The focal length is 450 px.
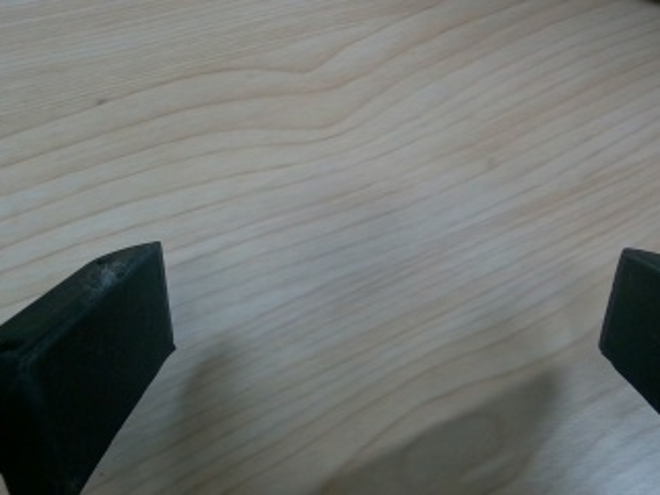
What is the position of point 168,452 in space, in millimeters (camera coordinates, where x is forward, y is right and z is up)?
(99, -35, -45)

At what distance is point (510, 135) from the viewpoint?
13.6 cm

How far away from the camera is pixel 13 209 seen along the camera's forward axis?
4.99 inches

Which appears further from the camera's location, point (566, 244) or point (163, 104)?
point (163, 104)

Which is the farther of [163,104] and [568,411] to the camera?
[163,104]

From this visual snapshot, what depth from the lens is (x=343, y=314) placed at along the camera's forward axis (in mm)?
111

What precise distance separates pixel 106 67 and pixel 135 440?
0.12 metres

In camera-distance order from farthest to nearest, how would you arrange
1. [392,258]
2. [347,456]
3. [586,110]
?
[586,110] → [392,258] → [347,456]

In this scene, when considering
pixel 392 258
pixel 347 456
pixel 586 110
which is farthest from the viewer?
pixel 586 110

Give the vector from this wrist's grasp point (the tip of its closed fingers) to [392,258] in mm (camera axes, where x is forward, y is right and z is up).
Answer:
(5, 3, 5)

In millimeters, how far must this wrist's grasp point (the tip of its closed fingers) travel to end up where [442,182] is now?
36

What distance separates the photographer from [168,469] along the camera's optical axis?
0.10m

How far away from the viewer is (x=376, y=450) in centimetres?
9.7

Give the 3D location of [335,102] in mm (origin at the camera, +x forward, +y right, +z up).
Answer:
(143, 2, 46)

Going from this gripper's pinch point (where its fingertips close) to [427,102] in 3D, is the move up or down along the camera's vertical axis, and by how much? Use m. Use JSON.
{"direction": "up", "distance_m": 0.054}

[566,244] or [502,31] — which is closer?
[566,244]

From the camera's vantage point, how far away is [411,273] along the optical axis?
116 millimetres

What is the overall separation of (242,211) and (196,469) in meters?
0.06

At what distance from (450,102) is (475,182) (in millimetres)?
31

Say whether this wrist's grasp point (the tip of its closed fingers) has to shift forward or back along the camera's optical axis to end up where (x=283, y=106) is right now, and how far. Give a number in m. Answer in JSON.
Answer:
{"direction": "forward", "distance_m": 0.029}

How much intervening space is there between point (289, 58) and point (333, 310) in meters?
0.09

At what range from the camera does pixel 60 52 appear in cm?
15.4

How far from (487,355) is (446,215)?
3.9cm

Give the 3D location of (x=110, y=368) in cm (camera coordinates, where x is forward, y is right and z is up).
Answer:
(6.9, -3.4, -1.8)

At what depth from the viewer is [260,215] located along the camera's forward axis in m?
0.12

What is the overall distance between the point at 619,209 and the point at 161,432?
0.434ft

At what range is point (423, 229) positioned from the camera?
12.1 centimetres
